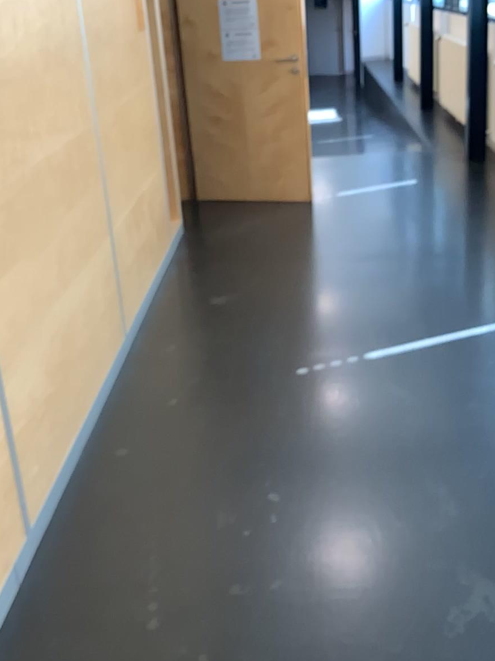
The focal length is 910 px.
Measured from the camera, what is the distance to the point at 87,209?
12.5ft

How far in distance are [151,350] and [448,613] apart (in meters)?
2.22

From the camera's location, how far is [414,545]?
268 centimetres

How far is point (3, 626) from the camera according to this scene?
249cm

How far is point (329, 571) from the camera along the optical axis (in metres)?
2.60

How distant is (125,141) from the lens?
15.6ft

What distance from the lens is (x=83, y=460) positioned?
3331mm

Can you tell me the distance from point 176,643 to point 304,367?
180 cm

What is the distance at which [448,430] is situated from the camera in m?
3.34

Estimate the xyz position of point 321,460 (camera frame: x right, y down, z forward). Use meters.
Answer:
(0.26, 0.46, 3.20)

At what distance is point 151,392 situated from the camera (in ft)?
12.6

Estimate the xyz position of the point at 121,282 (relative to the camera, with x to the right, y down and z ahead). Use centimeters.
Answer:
(-61, -23, 447)

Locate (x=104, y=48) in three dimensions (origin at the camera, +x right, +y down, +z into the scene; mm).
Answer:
(-671, -1323, 4296)

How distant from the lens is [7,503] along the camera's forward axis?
8.59 ft

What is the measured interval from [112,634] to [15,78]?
168 cm

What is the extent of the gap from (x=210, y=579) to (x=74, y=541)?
49cm
